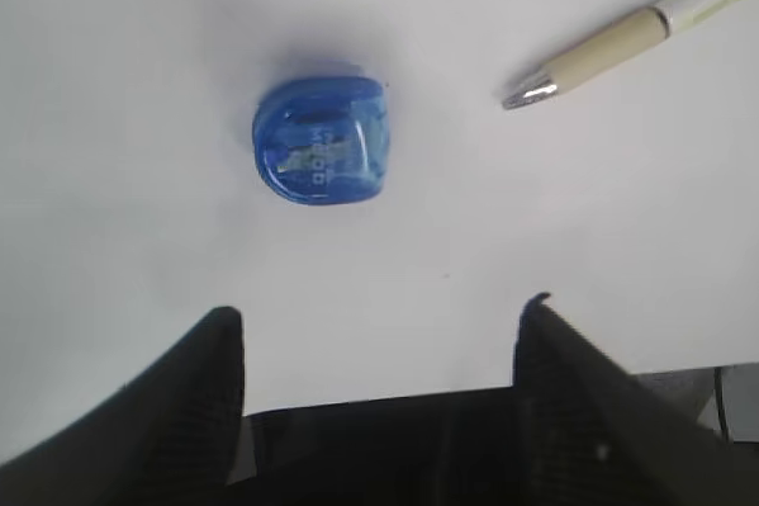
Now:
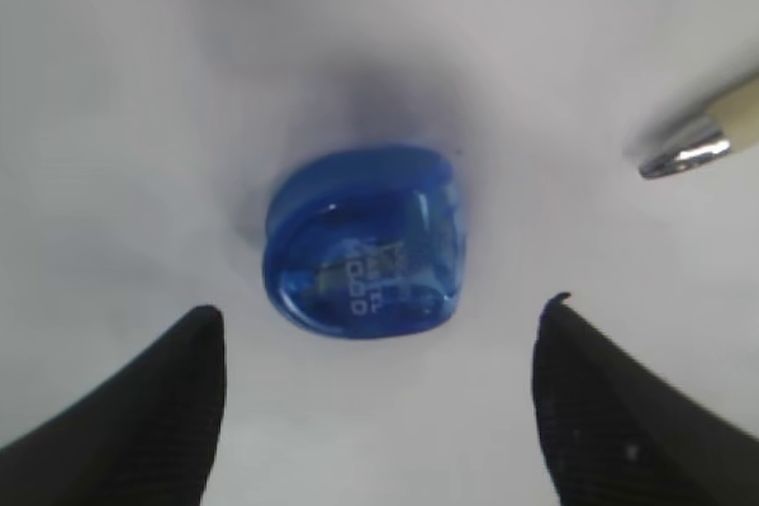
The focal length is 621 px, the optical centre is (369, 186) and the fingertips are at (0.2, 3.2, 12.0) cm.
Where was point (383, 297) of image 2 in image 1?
[334, 172]
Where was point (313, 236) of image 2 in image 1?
[290, 125]
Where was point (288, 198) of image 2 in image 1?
[272, 101]
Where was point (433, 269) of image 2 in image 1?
[367, 157]
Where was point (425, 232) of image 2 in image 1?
[363, 130]
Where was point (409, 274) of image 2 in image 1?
[352, 158]
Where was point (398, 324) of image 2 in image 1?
[343, 195]
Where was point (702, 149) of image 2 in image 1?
[540, 89]
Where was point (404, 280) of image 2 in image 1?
[348, 162]
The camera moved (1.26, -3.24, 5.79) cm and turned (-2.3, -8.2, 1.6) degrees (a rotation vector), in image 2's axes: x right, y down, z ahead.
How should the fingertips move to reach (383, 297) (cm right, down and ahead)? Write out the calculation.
Same point in image 1: (334, 172)
Lens distortion: small
With the camera's turn undone = (334, 172) rotated by (2.3, 8.2, -1.6) degrees = (422, 147)
Disparity in y = 147 - 297 = -150 px
Pixels from centre = 147 - 186 = -39 px
Depth = (focal length · move down - pixels from centre · move ahead) / disparity = (621 · (-3.24) - (-39) · 5.79) / (-150) = (-2012.04 - (-225.81)) / (-150) = -1786.23 / (-150) = 11.9 cm
Right of the camera = (x - centre x) · depth / focal length = (383 - 369) · 11.9 / 621 = 0.3 cm
Down from the camera = (y - centre y) · depth / focal length = (297 - 186) · 11.9 / 621 = 2.1 cm
Offset = (right, down, depth) - fingertips = (0.3, 2.1, 11.9) - (0.2, 3.2, 12.0) = (0.1, -1.1, -0.1) cm
Is that point where the fingertips would close? maybe
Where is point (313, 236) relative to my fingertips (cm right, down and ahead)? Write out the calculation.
Same point in image 1: (290, 125)
Lens distortion: small
With the camera's turn undone = (290, 125) rotated by (2.3, 8.2, -1.6) degrees = (377, 101)
Disparity in y = 101 - 236 = -135 px
Pixels from centre = 101 - 186 = -85 px
Depth = (focal length · move down - pixels from centre · move ahead) / disparity = (621 · (-3.24) - (-85) · 5.79) / (-135) = (-2012.04 - (-492.15)) / (-135) = -1519.89 / (-135) = 11.3 cm
Right of the camera = (x - centre x) · depth / focal length = (313 - 369) · 11.3 / 621 = -1.0 cm
Down from the camera = (y - centre y) · depth / focal length = (236 - 186) · 11.3 / 621 = 0.9 cm
Offset = (right, down, depth) - fingertips = (-1.0, 0.9, 11.3) - (0.2, 3.2, 12.0) = (-1.2, -2.3, -0.7) cm
Is that point where the fingertips would close? no
